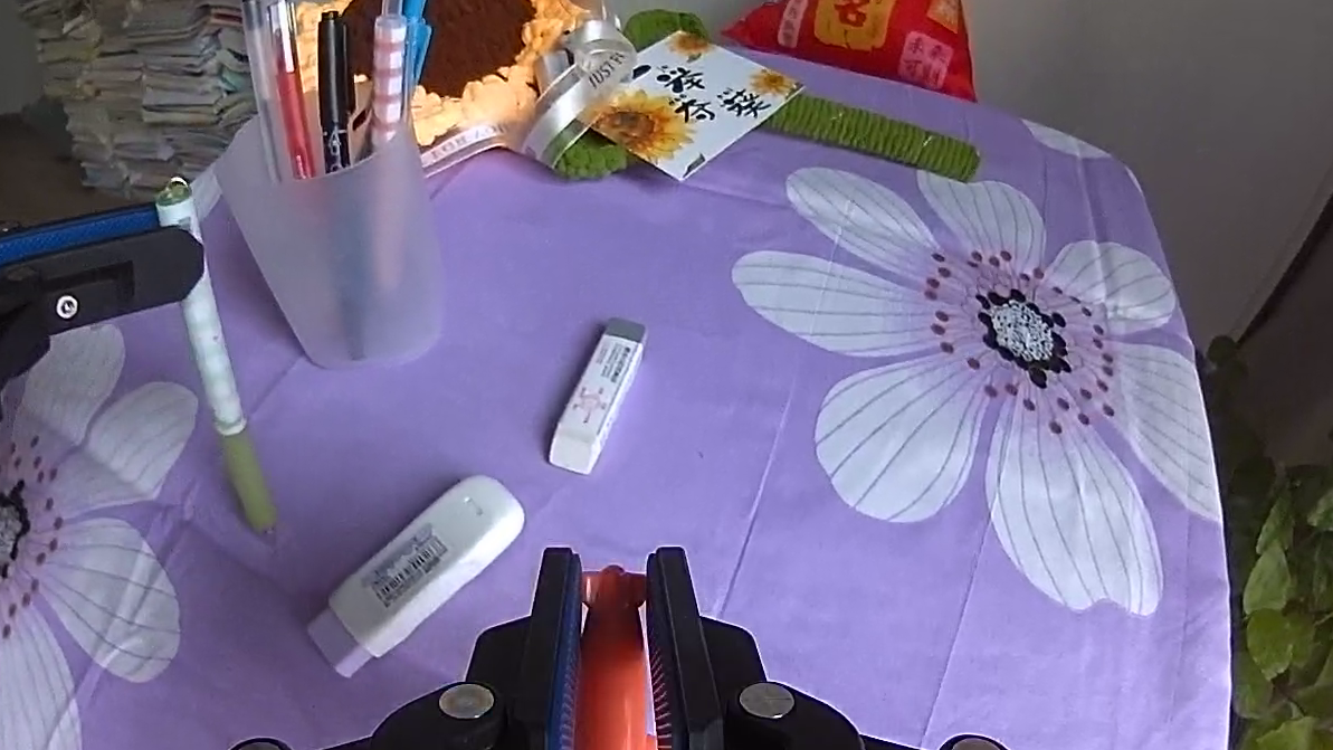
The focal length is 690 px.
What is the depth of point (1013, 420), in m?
0.242
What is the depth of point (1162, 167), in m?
0.515
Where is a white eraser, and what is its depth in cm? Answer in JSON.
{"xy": [599, 394], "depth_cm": 24.5}
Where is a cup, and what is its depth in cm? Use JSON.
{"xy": [351, 265], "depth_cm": 22.5}
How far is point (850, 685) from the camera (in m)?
0.186
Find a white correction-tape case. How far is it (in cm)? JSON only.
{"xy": [418, 572], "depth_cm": 19.7}
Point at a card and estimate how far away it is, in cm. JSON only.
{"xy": [697, 108], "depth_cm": 33.2}
